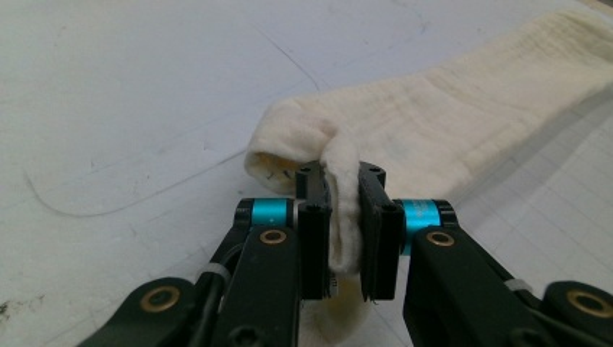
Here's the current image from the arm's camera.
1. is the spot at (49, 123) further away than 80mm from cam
Yes
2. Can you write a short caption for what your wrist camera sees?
A black robotic gripper pinches a strip of cream fabric above a pale, scuffed surface.
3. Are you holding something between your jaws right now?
Yes, I am.
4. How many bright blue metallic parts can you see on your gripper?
There are two bright blue metallic parts, one on each side.
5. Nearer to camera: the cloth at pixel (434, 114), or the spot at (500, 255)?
The spot at (500, 255)
